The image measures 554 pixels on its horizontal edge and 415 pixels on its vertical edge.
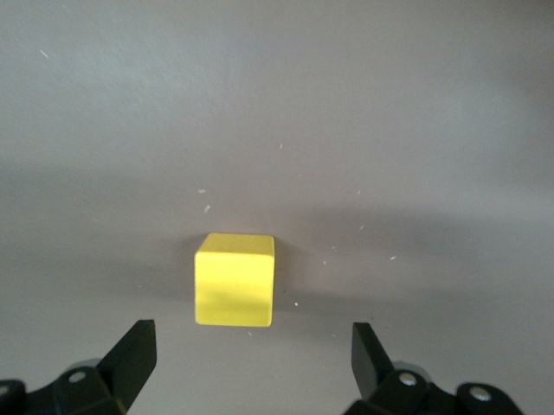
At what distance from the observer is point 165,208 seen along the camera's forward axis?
0.247 meters

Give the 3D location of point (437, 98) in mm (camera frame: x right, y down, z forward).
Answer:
(110, -77, 231)

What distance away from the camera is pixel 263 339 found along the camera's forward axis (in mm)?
266

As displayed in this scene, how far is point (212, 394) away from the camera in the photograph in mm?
275

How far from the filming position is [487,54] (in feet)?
0.741

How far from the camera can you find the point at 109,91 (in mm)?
232

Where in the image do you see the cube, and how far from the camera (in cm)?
(235,279), 19.8 cm

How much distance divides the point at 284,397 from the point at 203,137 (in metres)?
0.218

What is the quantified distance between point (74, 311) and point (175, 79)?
0.197 metres

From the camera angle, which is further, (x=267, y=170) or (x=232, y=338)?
(x=232, y=338)

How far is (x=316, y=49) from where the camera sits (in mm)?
226

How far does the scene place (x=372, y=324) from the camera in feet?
0.862

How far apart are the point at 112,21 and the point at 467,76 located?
0.804 ft

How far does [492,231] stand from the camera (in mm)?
248

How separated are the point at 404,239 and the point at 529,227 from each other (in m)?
0.093

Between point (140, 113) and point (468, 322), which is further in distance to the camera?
point (468, 322)

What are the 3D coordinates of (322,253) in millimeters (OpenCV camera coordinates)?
(33, 34, 252)

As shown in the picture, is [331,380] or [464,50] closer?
[464,50]
